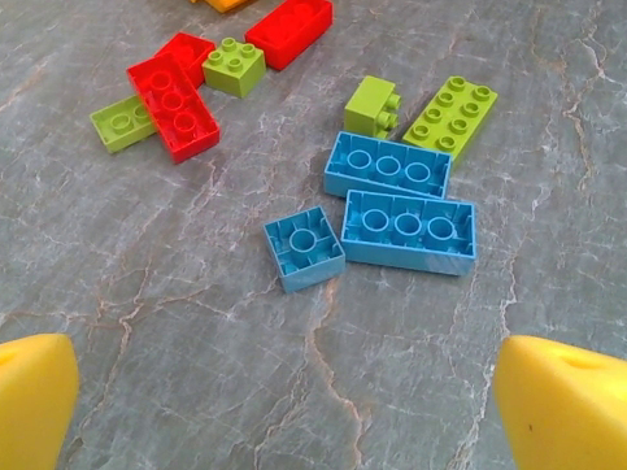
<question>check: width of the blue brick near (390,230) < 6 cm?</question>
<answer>yes</answer>
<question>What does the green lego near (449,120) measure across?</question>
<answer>About 3.0 cm across.</answer>
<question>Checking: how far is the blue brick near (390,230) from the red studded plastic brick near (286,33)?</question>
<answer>Somewhere around 17.1 cm.</answer>
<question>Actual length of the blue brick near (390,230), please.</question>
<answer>6.4 cm.</answer>
